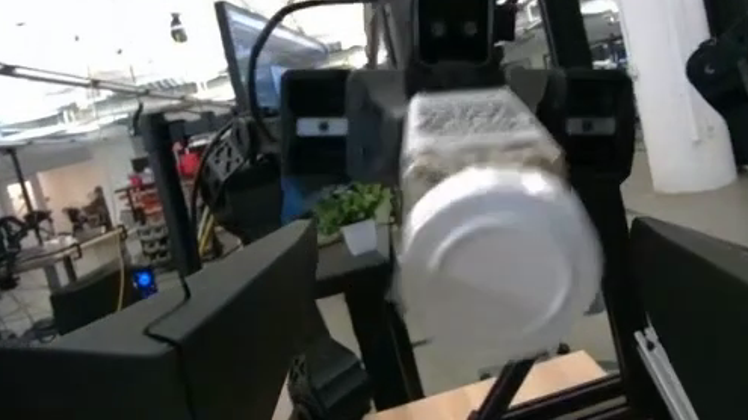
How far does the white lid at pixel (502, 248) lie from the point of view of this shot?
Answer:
around 10 cm
